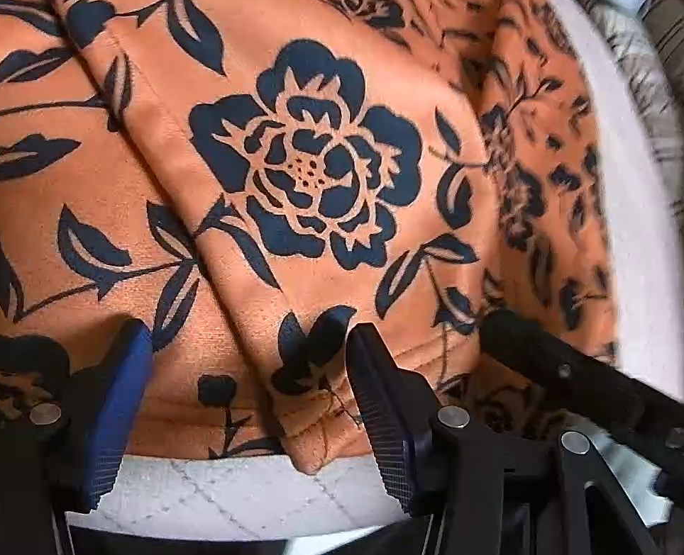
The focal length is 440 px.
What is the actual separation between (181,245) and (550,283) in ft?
0.601

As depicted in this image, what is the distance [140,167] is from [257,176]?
0.035 m

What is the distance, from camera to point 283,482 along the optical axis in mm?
154

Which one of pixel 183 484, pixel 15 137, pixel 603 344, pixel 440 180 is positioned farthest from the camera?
pixel 603 344

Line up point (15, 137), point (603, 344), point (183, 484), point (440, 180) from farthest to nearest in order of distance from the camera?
1. point (603, 344)
2. point (440, 180)
3. point (183, 484)
4. point (15, 137)

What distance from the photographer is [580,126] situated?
25.3 cm

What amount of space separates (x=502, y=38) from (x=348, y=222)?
19.3 cm

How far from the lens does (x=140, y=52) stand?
10.8 cm

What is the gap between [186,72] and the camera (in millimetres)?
114

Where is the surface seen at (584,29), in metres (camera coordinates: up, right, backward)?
(0.345, 0.388, -0.508)

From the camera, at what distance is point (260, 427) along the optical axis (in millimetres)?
133

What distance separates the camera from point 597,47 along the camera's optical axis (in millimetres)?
514

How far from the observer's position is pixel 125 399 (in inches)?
3.50

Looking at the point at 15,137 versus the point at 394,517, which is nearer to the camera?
the point at 15,137

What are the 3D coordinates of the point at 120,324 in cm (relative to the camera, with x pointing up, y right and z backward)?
(-1.4, -5.9, -10.8)

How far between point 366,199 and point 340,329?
0.142ft

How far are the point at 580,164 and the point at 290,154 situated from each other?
0.207m

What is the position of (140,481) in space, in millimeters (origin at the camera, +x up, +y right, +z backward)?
(-72, -64, -126)

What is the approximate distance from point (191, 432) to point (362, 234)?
83 millimetres

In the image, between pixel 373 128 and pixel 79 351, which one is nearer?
pixel 79 351

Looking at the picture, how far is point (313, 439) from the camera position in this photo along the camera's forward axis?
0.132 metres

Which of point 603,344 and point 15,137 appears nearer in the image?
point 15,137

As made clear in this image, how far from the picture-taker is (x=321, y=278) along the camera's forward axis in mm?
135
